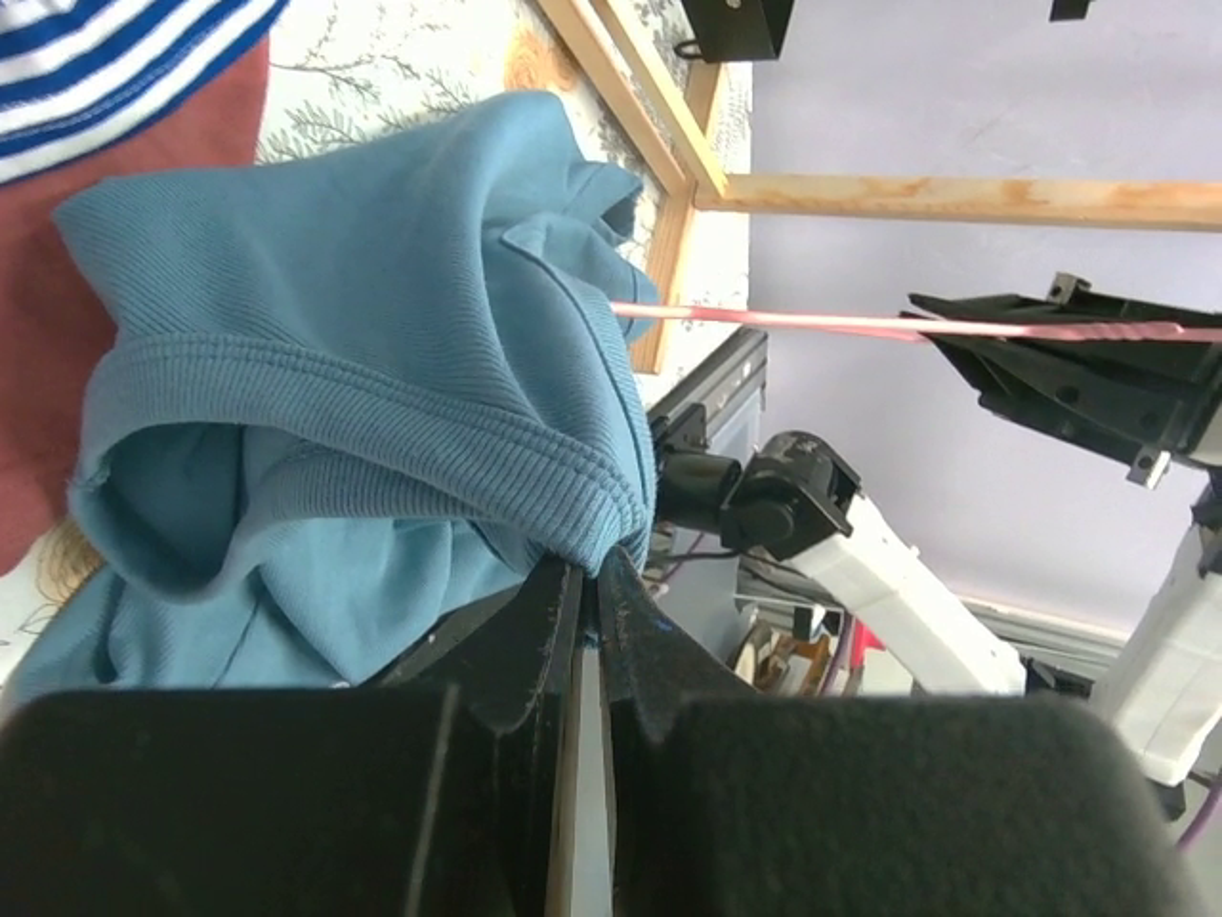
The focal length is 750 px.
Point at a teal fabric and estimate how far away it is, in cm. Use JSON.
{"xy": [363, 402], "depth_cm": 14.4}
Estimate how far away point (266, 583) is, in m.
0.26
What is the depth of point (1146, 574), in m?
0.75
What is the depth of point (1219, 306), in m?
0.62
